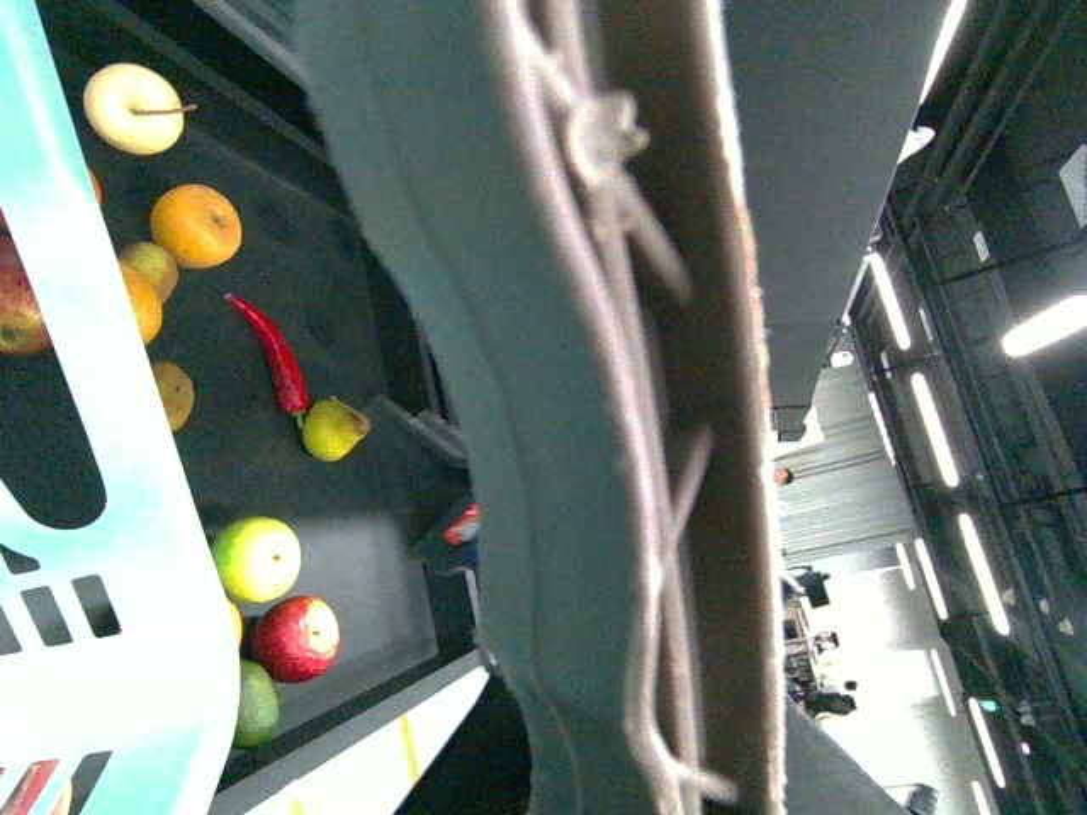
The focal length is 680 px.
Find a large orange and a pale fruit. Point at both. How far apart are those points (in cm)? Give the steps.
Large orange: at (194, 219), depth ≈ 62.6 cm
Pale fruit: at (333, 428), depth ≈ 76.4 cm
Difference across the image ≈ 21.6 cm
Depth difference = 76.4 - 62.6 = 13.8 cm
Distance = √(difference across the image² + depth difference²) = √(21.6² + 13.8²) = 25.6 cm
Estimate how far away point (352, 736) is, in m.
0.64
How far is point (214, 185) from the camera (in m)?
0.75
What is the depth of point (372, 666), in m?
0.77
